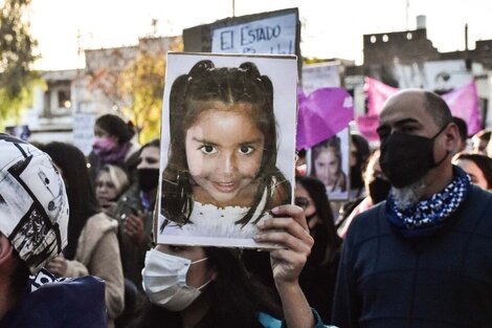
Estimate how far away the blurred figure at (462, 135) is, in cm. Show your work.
Opposite edges: (457, 116), (462, 151)
True size ≈ 28.9 cm
Size in pixels = √((462 - 457)² + (151 - 116)²) = 35 px
Focal length ≈ 960 px
Distance from the camera = focal length · true size / size in pixels = 960 · 28.9 / 35 = 792.7 cm
